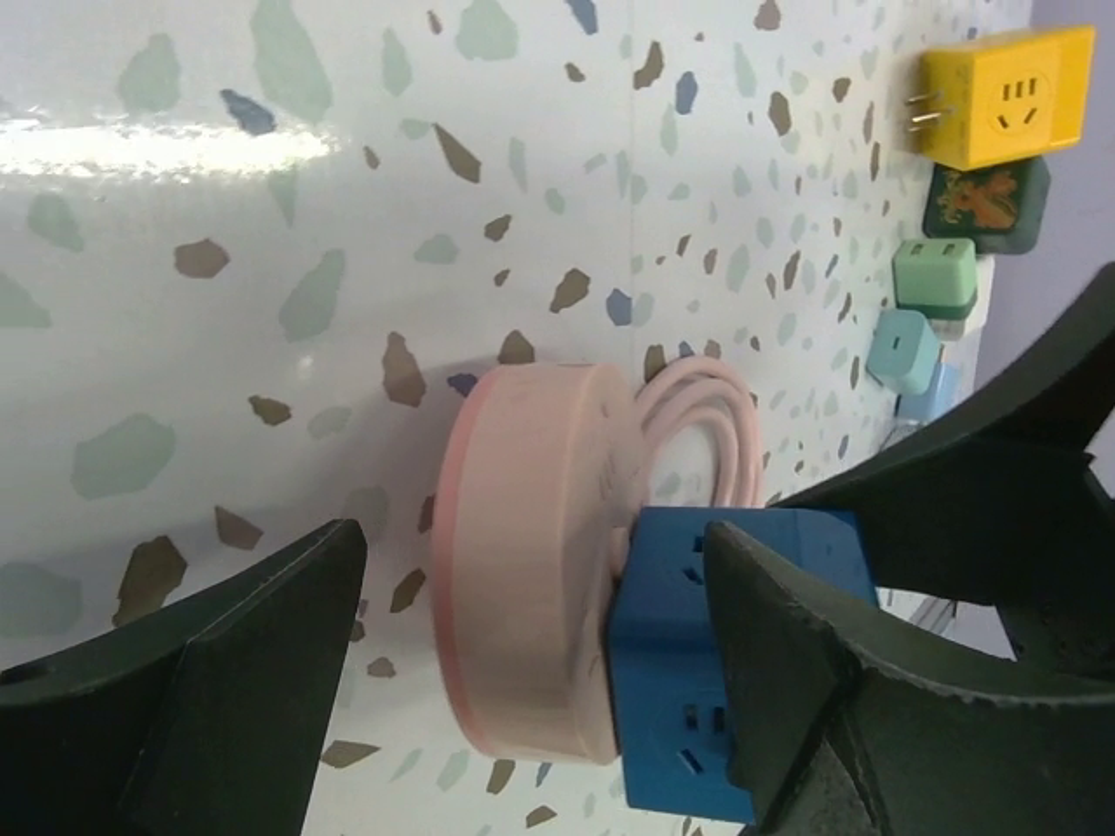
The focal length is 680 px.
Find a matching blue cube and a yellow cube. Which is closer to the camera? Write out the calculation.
Matching blue cube: at (903, 356), depth ≈ 40.7 cm
Yellow cube: at (1004, 96), depth ≈ 34.8 cm
Comparison: 34.8 < 40.7
Answer: yellow cube
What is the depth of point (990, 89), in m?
0.347
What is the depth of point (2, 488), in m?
0.121
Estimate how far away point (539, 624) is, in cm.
13.6
